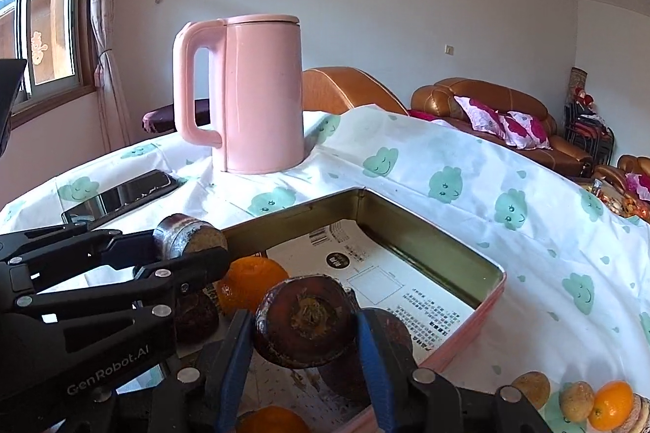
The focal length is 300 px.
[request] Trimming the picture strip by strip from its top, does the dark purple skin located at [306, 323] survive longer than the pink kettle?
[reply] yes
[request] If the camera's far clipping plane were pulled steadily inward, which of the pink kettle or the orange fruit located at [251, 277] would get clipped first?
[reply] the pink kettle
